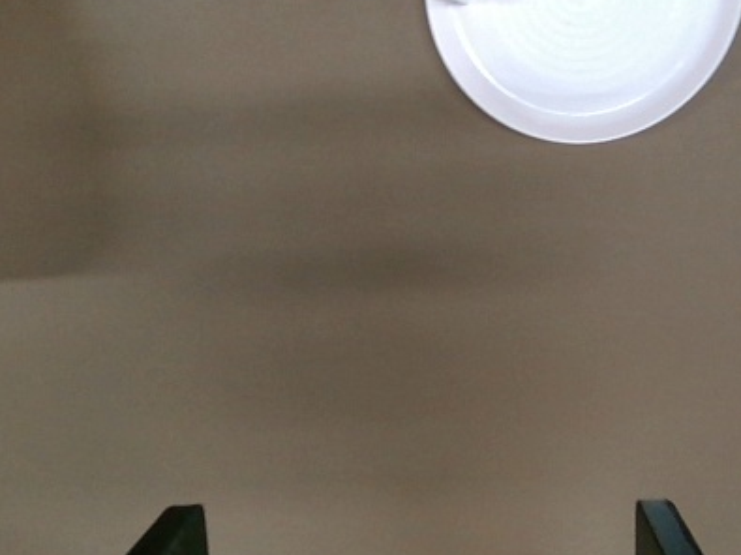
How far forward must the end effector still travel before its fingertips draw level with the plate near x=604, y=23, in centimeters? Just the number.
Answer:
29.5
What horizontal-and-vertical displacement aligns the gripper with the plate near x=604, y=23, in centimeters? Just the number. Use signs: + is right and down.
Answer:
(9.6, -16.5)
